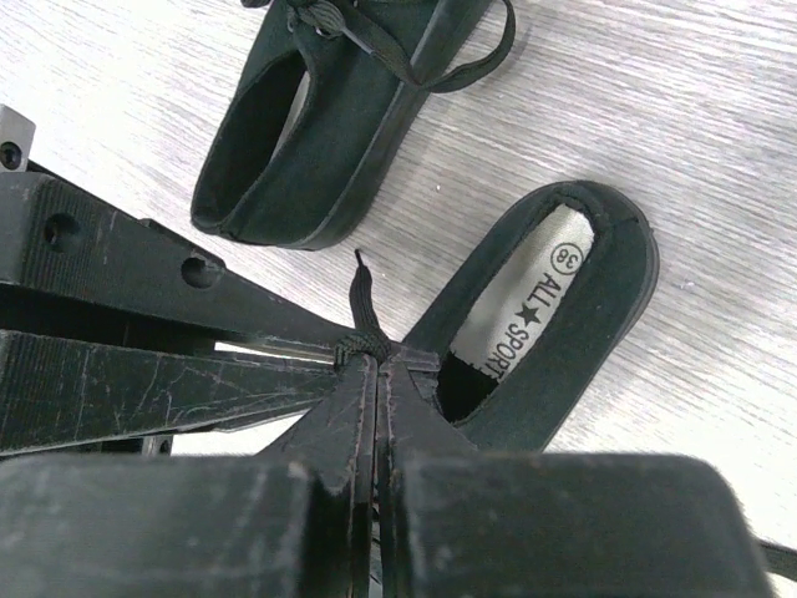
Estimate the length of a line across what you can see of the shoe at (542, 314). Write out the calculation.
Actual size: about 6.4 cm
Edge pixels: (469, 257), (603, 362)
Apparent size = sqrt((603 - 469)^2 + (362 - 257)^2) = 170 px
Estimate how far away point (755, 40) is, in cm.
19.5
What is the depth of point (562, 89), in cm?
23.0
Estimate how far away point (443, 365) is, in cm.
21.7
